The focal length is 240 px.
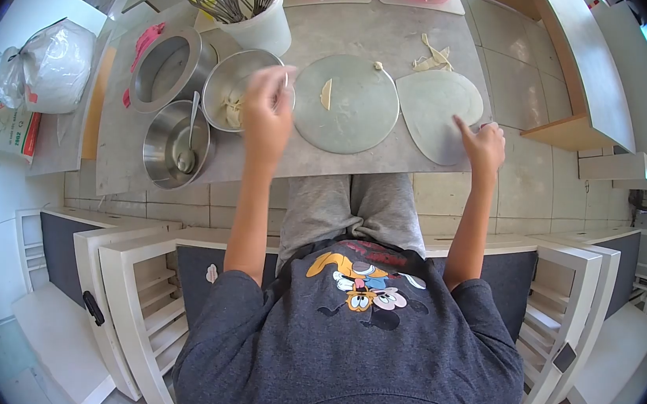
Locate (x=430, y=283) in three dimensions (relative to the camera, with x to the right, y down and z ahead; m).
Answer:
(0.150, 0.114, 0.302)

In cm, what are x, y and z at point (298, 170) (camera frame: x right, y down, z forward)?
(-4.3, -5.4, 41.5)

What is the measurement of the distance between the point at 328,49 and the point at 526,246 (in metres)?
0.860

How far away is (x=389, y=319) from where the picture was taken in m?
0.213

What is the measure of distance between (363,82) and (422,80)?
0.370 feet

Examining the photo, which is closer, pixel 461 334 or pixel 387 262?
pixel 461 334

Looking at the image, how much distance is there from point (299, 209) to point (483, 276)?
571 millimetres

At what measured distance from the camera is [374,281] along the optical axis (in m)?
0.298

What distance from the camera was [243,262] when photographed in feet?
1.094

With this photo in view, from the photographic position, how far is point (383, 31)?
0.384 metres

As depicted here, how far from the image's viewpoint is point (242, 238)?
12.66 inches

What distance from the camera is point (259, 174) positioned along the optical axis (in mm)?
287

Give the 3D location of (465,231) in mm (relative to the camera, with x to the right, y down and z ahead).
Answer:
(224, 46, 333)

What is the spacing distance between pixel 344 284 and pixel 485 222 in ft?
0.789

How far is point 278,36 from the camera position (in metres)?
0.350

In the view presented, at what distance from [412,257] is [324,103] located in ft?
0.990

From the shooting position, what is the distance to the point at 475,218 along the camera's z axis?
31.6 centimetres

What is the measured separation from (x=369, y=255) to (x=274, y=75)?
0.981 ft

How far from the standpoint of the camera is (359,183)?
499 millimetres
